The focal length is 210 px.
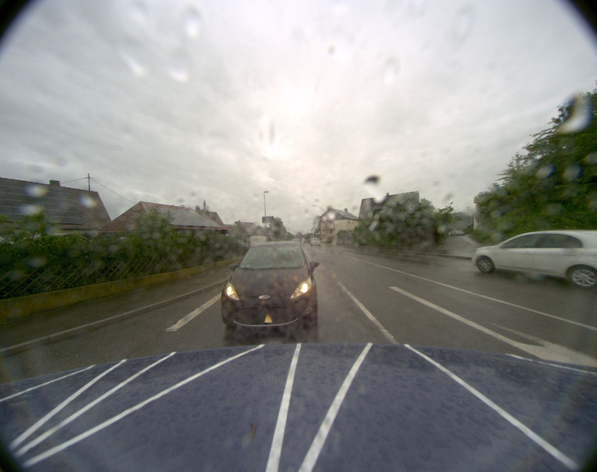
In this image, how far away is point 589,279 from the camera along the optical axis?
520cm

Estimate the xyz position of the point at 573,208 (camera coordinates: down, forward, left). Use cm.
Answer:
(-173, 1218, -1589)

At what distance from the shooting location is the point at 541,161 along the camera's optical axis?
12462 mm

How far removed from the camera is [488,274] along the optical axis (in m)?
8.25

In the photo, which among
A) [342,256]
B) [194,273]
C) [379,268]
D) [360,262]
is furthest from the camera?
[342,256]

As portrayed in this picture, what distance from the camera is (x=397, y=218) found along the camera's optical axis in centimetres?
2125

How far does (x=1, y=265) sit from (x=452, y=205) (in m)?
49.7

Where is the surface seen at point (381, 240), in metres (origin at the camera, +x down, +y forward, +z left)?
(0.20, 24.15, -9.39)

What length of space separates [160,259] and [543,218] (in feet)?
69.4

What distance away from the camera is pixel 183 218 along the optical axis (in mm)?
18141

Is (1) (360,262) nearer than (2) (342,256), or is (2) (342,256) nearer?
(1) (360,262)

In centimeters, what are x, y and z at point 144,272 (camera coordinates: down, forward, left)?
(118, 723, 535)

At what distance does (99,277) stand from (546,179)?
2201 centimetres

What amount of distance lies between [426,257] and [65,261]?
17050mm

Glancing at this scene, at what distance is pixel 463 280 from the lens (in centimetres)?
730

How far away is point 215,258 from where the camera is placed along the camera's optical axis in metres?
10.8

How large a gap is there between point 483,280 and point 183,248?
1145 cm

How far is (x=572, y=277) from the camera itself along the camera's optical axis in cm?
548

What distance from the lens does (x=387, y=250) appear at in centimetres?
2023

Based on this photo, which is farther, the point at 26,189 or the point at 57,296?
the point at 26,189

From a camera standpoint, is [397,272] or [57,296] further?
[397,272]

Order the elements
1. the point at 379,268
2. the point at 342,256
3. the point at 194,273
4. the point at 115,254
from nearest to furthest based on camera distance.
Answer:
the point at 115,254 < the point at 194,273 < the point at 379,268 < the point at 342,256

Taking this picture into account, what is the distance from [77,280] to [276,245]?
109ft
